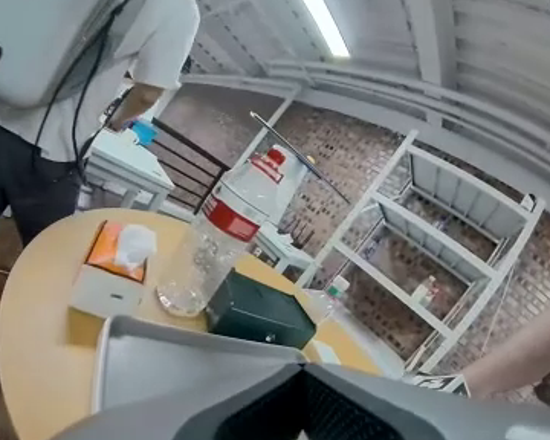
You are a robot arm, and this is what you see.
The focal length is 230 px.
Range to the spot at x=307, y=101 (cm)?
Roughly 311.3 cm
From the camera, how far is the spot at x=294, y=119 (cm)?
Roughly 313.6 cm
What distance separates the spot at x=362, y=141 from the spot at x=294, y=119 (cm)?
Roughly 112.7 cm
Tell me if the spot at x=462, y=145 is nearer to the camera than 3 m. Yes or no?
Yes
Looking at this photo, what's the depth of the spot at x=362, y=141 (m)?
Roughly 2.422 m
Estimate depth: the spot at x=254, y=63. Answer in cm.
Roughly 392.0 cm
